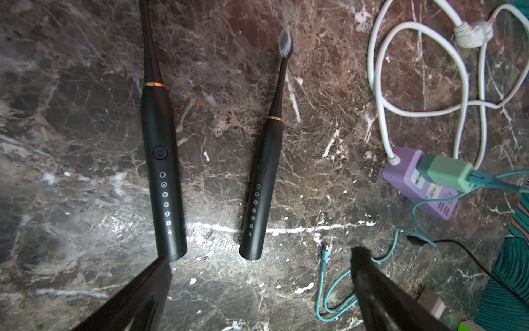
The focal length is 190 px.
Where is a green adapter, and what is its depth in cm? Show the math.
Pixel: (447, 171)
Endpoints: (442, 186), (451, 157)
Span in the image = √((451 − 442)² + (186 − 157)²) = 30 px
Real span ≈ 3.6 cm
Distance = focal length × real span ÷ span in the image = 190 × 3.6 ÷ 30 = 22.8 cm
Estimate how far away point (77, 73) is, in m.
0.136
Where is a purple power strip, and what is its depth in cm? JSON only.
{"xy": [403, 176], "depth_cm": 25.3}
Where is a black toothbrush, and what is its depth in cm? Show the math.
Pixel: (267, 157)
Endpoints: (259, 143), (280, 147)
Span in the image = √((280 − 259)² + (147 − 143)²) = 21 px
Real span ≈ 2.1 cm
Distance = focal length × real span ÷ span in the image = 190 × 2.1 ÷ 21 = 19.0 cm
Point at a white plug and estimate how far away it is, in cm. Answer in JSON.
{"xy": [472, 36], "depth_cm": 28.0}
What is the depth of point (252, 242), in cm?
18.5
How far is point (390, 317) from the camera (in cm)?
6.9
